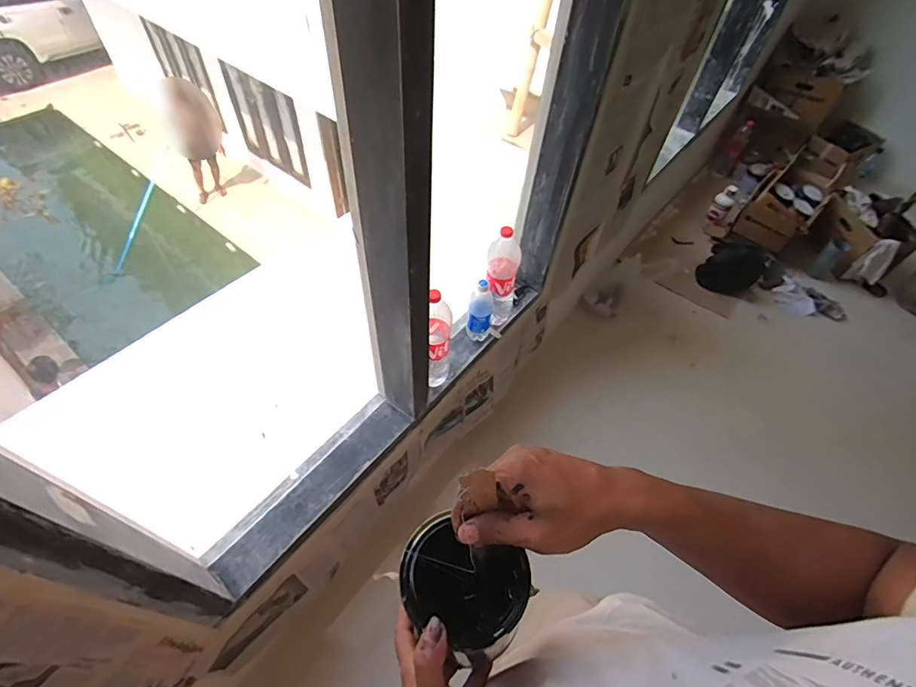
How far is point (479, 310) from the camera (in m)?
1.20
